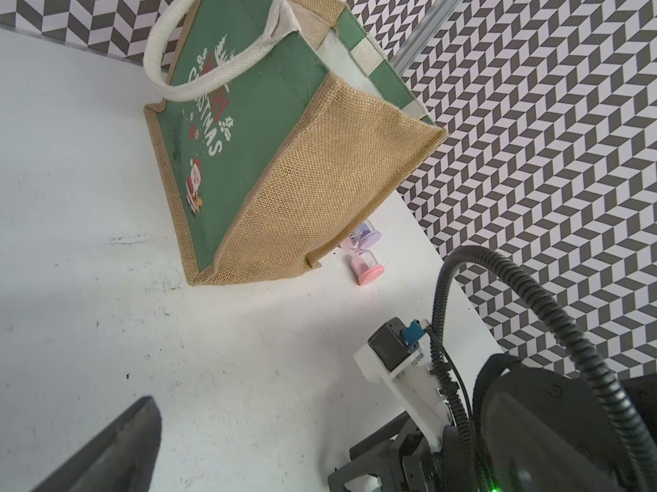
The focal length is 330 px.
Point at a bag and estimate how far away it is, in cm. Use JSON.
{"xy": [288, 132], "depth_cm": 24.0}
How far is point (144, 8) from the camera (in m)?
0.451
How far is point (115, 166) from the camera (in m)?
0.357
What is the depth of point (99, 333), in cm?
26.0
